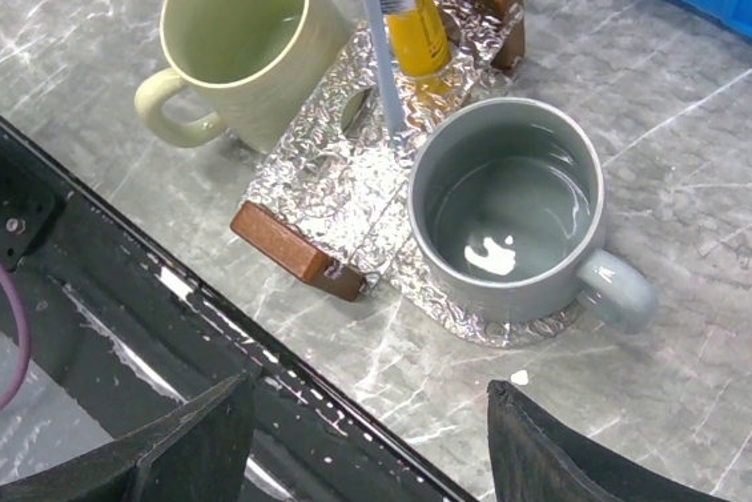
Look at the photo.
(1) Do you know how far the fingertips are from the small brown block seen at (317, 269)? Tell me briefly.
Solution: Around 15.8 cm to the small brown block seen at (317, 269).
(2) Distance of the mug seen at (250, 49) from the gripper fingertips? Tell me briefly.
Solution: The fingertips are 32.2 cm from the mug seen at (250, 49).
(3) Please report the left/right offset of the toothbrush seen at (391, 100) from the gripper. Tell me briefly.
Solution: Around 0.7 cm right.
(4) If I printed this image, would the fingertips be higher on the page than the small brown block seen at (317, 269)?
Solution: No.
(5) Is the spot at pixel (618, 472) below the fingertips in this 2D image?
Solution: Yes.
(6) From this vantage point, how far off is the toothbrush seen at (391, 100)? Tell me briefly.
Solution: 27.8 cm from the camera.
